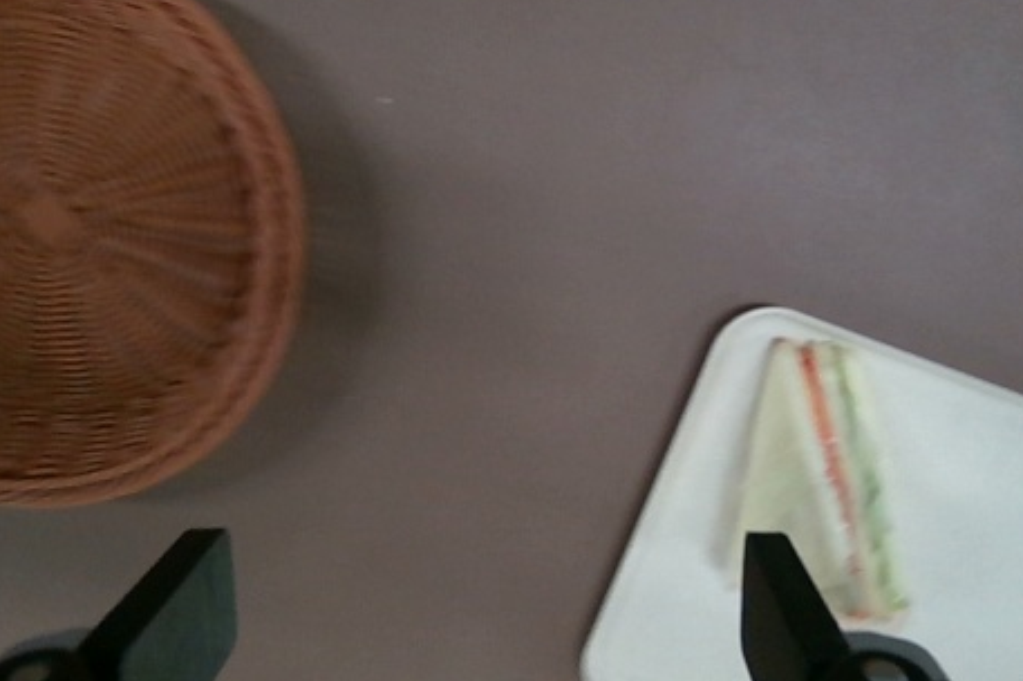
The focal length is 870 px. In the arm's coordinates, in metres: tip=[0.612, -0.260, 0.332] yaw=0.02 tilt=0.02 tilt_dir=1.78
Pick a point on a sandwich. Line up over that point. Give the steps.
Sandwich: at (822, 467)
Where the gripper would land: (536, 275)
Offset right in the image ~ 0.163 m
Offset up in the image ~ -0.114 m
Image right, in the arm's axes = (cos(yaw), sin(yaw)) = (cos(0.02), sin(0.02)) = (1.000, 0.020)
Image up, in the arm's axes = (-sin(yaw), cos(yaw)) = (-0.020, 1.000)
Move = offset right * image right + offset up * image up = 0.163 * (1.000, 0.020) + (-0.114) * (-0.020, 1.000) = (0.165, -0.111) m
Target = tip + move = (0.612, -0.260) + (0.165, -0.111) = (0.777, -0.371) m
Distance to move = sqrt(0.165**2 + (-0.111)**2) = 0.199 m
Already lined up (within 0.02 m)? 0.199 >= 0.02, so no
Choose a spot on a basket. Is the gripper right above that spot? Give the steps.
Basket: at (50, 211)
Where the gripper would land: (536, 275)
Offset right in the image ~ -0.261 m
Offset up in the image ~ 0.039 m
Image right, in the arm's axes = (cos(yaw), sin(yaw)) = (cos(0.02), sin(0.02)) = (1.000, 0.020)
Image up, in the arm's axes = (-sin(yaw), cos(yaw)) = (-0.020, 1.000)
Move = offset right * image right + offset up * image up = -0.261 * (1.000, 0.020) + 0.039 * (-0.020, 1.000) = (-0.262, 0.034) m
Target = tip + move = (0.612, -0.260) + (-0.262, 0.034) = (0.350, -0.226) m
Distance to move = sqrt((-0.262)**2 + 0.034**2) = 0.264 m
Lined up (within 0.02 m)? 0.264 >= 0.02, so no
